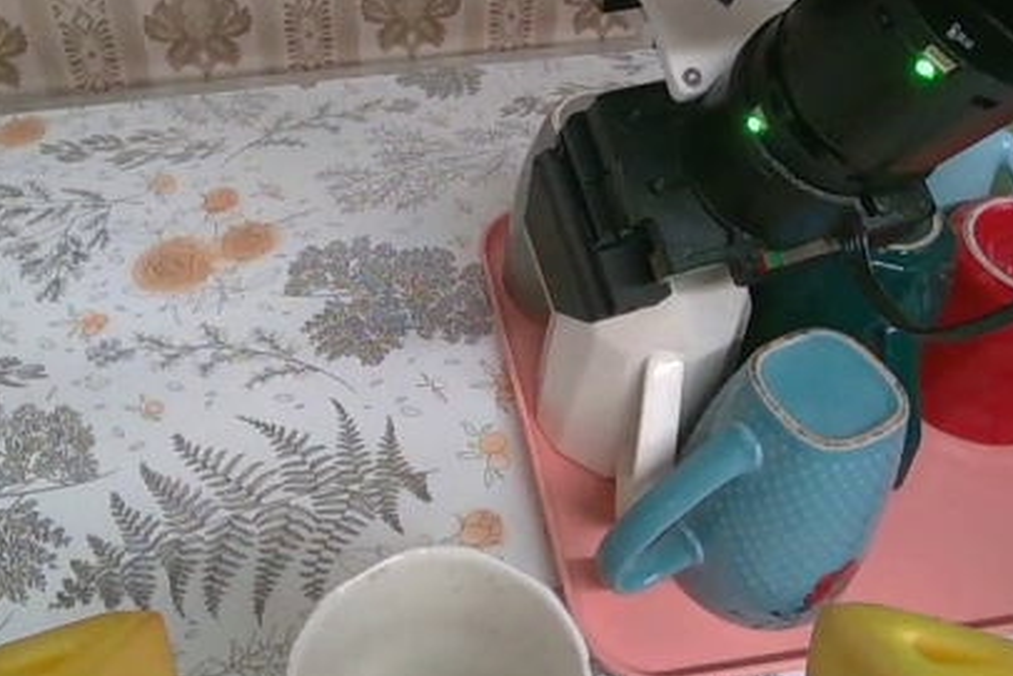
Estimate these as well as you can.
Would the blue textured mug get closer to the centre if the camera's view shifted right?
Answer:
yes
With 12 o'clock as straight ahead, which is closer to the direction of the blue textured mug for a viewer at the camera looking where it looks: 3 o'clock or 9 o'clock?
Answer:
3 o'clock
